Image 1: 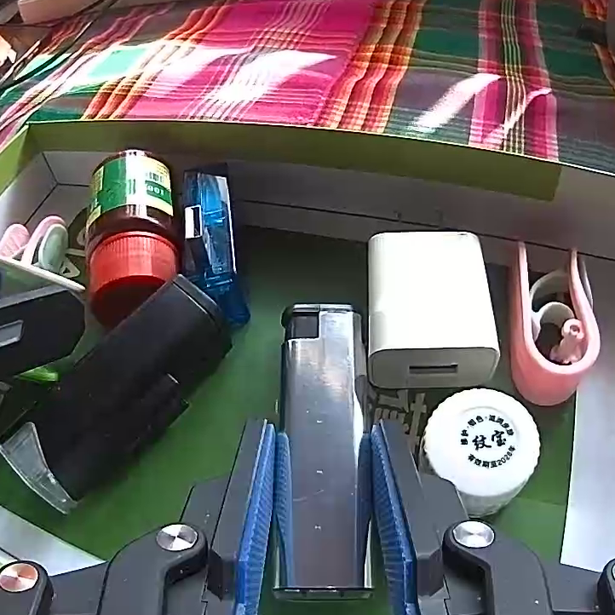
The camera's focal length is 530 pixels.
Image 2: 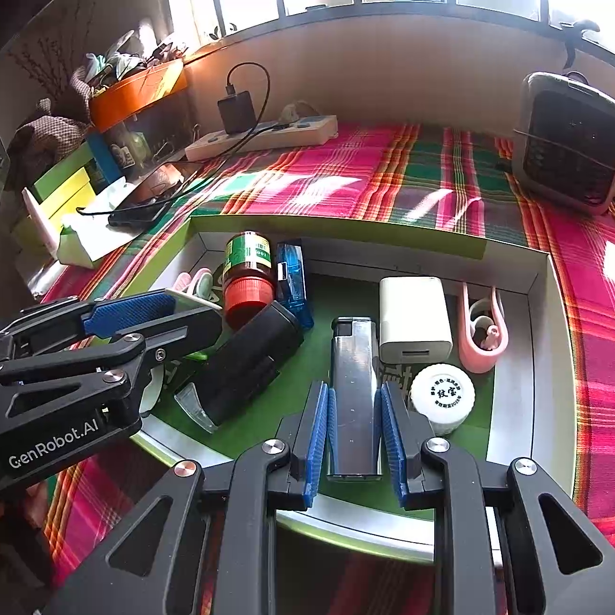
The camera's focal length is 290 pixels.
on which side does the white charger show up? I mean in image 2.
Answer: right
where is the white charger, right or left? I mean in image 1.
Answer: right
